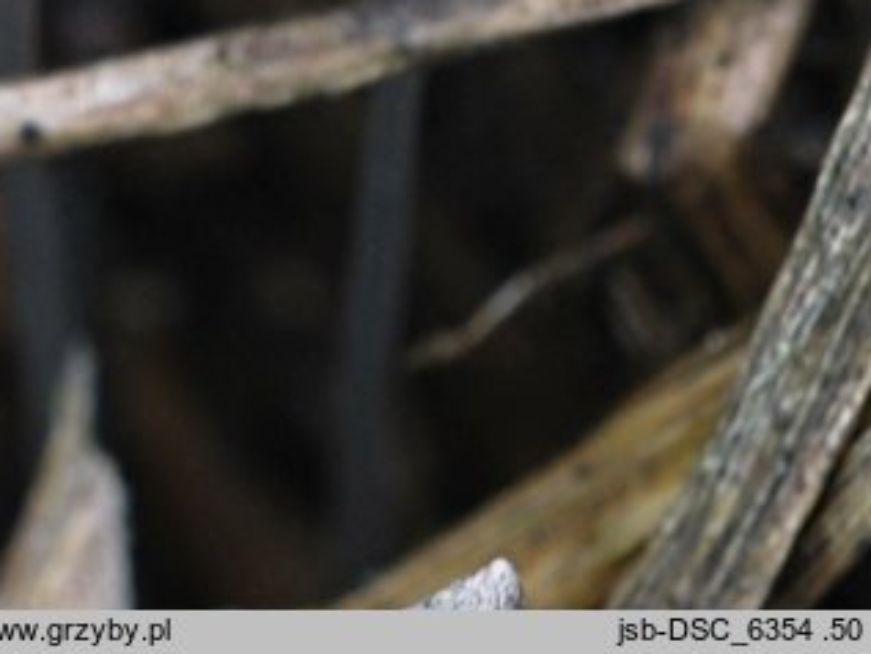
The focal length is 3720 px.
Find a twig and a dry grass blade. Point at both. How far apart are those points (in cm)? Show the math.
Twig: pixel (526, 292), depth ≈ 11.6 cm
Dry grass blade: pixel (581, 501), depth ≈ 10.7 cm
Difference in the image plane ≈ 0.5 cm
Depth difference = 11.6 - 10.7 = 0.9 cm
Distance = √(difference in the image plane² + depth difference²) = √(0.5² + 0.9²) = 1.0 cm
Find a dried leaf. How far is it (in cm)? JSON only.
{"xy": [70, 517], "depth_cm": 11.1}
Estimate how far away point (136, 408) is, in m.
0.143
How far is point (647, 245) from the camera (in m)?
0.117
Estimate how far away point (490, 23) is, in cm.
10.7
